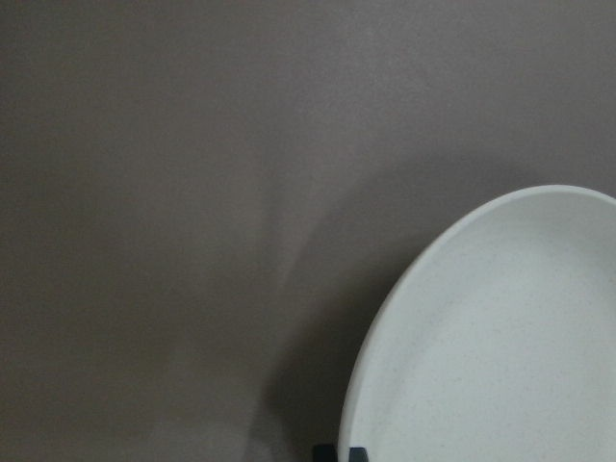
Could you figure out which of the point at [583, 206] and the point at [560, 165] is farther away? The point at [560, 165]
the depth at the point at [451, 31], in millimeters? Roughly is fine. 215 mm
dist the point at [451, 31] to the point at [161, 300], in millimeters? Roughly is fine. 180 mm
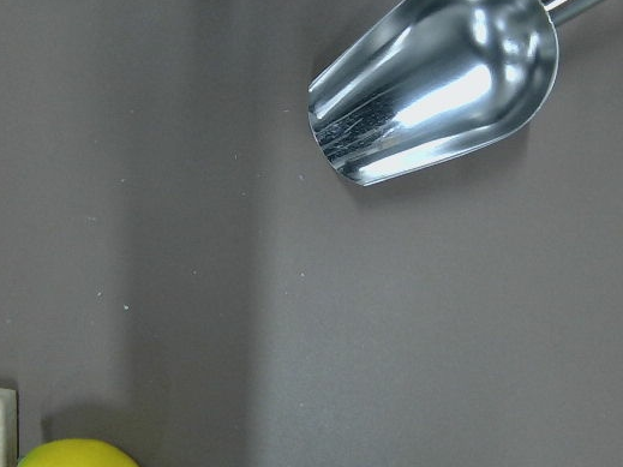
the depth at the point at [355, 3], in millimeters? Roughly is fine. 344 mm
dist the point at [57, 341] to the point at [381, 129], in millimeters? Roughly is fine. 254 mm
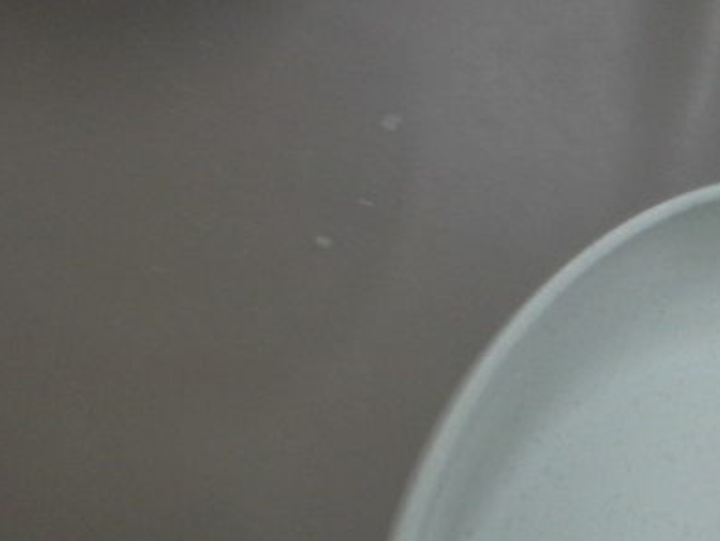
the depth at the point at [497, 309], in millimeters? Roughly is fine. 380 mm
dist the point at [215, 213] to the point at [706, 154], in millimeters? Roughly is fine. 246 mm
